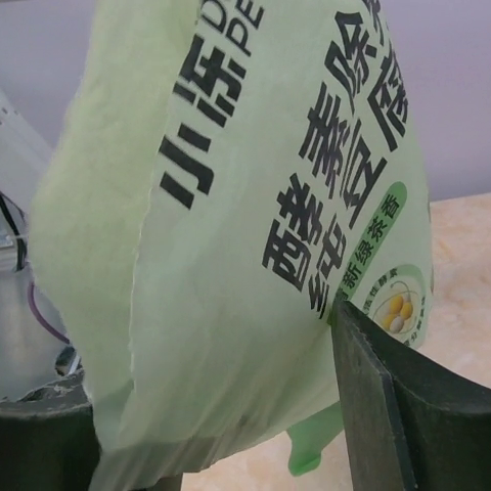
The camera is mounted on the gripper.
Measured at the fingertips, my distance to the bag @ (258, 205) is 5.8 centimeters.
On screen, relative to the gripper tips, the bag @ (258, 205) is higher.
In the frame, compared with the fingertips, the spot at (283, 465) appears lower.
